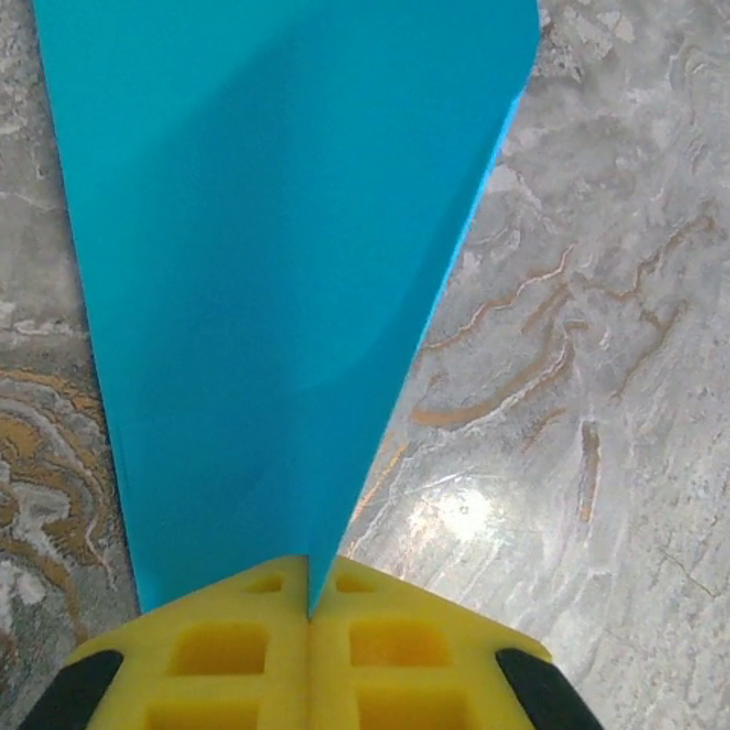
The three-part move needed to put the fingertips on the paper at (276,274) is 0.006 m to the left, 0.038 m up and 0.042 m forward.
